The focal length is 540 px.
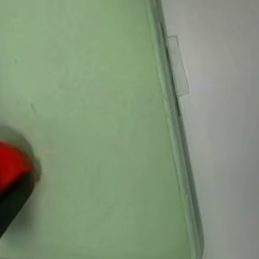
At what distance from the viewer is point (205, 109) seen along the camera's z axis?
0.910 ft

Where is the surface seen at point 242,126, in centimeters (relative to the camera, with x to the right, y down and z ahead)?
(5.3, -0.2, 26.8)

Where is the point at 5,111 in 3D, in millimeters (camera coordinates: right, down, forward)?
(-84, -12, 360)

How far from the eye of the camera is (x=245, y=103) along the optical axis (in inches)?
10.42

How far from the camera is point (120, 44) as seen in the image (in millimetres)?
296

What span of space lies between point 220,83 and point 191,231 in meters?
0.079

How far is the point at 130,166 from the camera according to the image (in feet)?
1.013

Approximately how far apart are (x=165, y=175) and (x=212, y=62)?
0.066 metres

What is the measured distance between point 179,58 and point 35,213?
15.2cm

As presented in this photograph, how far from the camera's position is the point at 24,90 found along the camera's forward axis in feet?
1.138

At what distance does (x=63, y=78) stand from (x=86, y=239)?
0.101 m

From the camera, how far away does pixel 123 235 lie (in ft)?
1.056

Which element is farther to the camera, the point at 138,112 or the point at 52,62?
the point at 52,62

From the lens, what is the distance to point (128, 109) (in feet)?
0.990

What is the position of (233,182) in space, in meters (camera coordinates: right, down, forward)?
(0.050, 0.026, 0.276)

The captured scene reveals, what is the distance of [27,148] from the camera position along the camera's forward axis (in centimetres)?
35.5

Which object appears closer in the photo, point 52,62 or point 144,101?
point 144,101

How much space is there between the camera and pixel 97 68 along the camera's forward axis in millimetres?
309
